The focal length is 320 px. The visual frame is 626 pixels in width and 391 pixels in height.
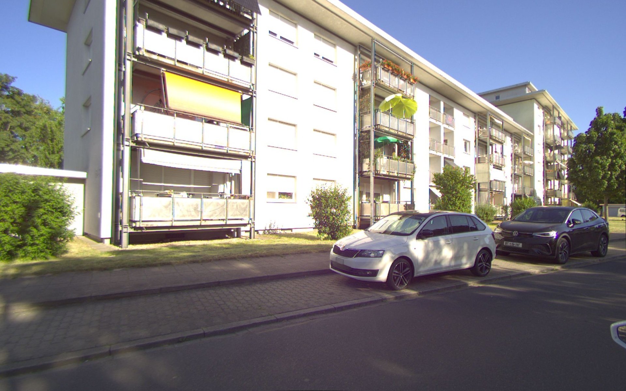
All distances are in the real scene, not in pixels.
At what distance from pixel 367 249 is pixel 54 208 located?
302 inches

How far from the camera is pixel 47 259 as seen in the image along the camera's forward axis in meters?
7.23

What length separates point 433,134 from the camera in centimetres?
3053

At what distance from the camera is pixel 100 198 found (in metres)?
11.3

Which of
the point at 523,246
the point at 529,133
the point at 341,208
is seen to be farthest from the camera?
the point at 529,133

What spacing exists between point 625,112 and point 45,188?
153ft

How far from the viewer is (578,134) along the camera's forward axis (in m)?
26.2

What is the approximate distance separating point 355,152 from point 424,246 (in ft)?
49.0

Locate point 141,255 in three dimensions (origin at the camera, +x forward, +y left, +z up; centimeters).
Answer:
(795, 429, -137)

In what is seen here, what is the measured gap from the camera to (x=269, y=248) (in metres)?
9.12

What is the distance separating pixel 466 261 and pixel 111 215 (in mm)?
11285

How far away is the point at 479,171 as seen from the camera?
35275mm

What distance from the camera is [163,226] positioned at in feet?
37.5

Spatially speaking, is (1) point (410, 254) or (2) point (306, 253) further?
(2) point (306, 253)

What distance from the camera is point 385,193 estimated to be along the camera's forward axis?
24.4m

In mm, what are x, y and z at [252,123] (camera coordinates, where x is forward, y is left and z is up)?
(13966, 2757, 3090)

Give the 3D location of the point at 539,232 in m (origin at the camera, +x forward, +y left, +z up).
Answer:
(9.27, -6.47, -0.97)

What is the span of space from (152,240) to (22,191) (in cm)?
536

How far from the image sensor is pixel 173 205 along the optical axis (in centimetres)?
1133

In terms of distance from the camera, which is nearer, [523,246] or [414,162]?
[523,246]

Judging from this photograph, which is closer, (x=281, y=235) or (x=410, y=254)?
(x=410, y=254)

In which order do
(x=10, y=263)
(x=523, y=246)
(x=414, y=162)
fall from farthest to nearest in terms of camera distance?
(x=414, y=162)
(x=523, y=246)
(x=10, y=263)

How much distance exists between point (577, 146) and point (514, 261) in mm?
23617
